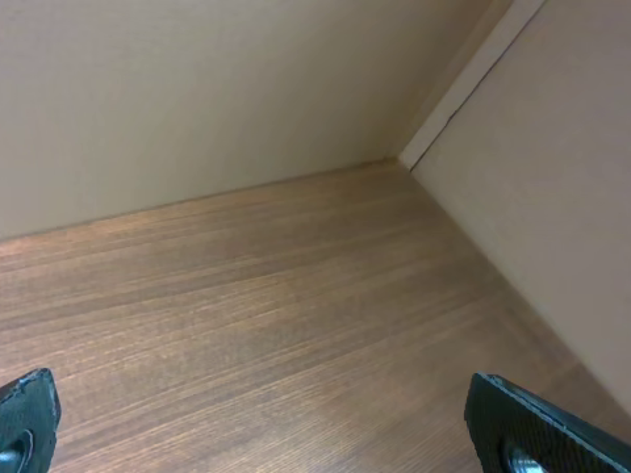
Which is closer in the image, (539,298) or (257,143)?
(257,143)

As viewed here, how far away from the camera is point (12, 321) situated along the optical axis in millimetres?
368

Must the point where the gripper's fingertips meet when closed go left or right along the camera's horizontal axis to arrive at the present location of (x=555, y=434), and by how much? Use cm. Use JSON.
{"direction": "right", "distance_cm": 4.8}

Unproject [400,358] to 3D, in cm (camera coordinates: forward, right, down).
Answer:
(49.4, 9.4, 13.8)

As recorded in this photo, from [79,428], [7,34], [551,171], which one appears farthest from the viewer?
[551,171]

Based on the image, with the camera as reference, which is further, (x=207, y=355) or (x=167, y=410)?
(x=207, y=355)

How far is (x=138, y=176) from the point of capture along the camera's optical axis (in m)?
0.445

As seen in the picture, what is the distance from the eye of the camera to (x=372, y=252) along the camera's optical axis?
58.5 centimetres

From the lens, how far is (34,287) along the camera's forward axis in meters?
0.395

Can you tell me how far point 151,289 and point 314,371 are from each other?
192 millimetres

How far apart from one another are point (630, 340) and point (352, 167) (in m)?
0.424

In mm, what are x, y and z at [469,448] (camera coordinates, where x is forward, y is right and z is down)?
(452, 157, 217)

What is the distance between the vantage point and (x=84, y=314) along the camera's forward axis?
0.397 meters

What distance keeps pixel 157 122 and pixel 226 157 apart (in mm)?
111

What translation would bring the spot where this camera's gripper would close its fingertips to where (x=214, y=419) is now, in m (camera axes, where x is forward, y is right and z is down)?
(0.286, -0.082, 0.133)

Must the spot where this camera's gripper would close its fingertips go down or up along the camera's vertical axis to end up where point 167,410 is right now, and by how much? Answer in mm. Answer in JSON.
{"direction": "down", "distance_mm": 122}

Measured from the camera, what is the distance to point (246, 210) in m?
0.555

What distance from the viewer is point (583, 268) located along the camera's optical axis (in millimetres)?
582

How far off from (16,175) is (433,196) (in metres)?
0.580

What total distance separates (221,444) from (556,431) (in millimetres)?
356

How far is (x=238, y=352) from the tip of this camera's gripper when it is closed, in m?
0.352

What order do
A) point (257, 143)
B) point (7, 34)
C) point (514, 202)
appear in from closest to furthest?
point (7, 34)
point (257, 143)
point (514, 202)

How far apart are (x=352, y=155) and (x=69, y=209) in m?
0.409

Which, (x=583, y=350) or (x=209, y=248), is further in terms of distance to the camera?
(x=583, y=350)

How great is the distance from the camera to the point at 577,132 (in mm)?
556

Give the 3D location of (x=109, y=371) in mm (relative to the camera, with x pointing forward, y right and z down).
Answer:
(374, -189, 124)

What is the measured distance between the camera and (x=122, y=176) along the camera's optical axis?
0.432 meters
